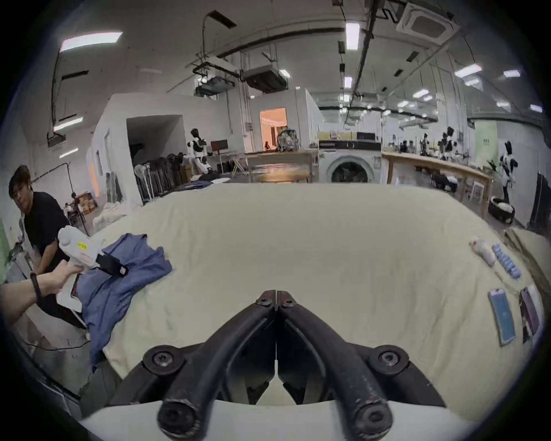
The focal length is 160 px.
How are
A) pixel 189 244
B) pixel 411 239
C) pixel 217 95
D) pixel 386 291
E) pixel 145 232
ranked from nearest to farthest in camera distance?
pixel 386 291
pixel 411 239
pixel 189 244
pixel 145 232
pixel 217 95

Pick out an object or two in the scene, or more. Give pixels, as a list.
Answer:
- shirt (133, 268)

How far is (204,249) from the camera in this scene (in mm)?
433

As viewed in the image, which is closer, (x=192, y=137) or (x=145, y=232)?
(x=145, y=232)

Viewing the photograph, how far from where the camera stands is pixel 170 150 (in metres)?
4.665

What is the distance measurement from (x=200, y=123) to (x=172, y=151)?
4.481 feet

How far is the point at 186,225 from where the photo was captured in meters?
0.580

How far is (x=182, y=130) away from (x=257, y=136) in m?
3.098

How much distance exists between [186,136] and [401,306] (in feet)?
19.295

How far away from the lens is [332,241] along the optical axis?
1.357 ft

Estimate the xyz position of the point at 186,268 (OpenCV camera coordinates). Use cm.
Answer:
(-22.4, 12.1, 36.4)

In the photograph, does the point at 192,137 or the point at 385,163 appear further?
the point at 192,137

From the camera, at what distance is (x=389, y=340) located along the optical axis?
160 mm

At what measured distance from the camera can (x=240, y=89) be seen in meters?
4.958

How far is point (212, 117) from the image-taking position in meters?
5.077

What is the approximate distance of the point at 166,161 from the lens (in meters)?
4.129

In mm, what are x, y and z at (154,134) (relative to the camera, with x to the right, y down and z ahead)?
(-4528, -3210, 4439)

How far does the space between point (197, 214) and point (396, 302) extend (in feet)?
2.423
